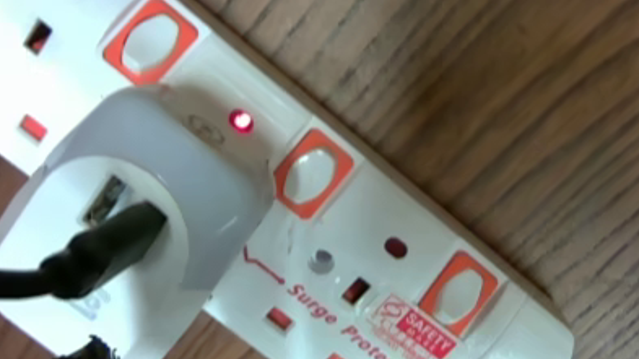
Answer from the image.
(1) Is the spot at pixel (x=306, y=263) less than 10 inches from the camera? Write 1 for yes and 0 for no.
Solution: 1
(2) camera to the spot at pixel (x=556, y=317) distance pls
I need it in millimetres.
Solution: 148 millimetres
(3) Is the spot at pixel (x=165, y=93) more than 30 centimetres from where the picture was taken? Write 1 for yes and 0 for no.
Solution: 0
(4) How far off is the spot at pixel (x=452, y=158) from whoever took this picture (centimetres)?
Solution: 16.1 centimetres
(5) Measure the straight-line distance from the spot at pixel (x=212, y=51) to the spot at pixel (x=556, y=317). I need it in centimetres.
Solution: 12.4 centimetres
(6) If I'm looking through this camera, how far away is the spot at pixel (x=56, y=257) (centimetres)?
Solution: 9.5 centimetres
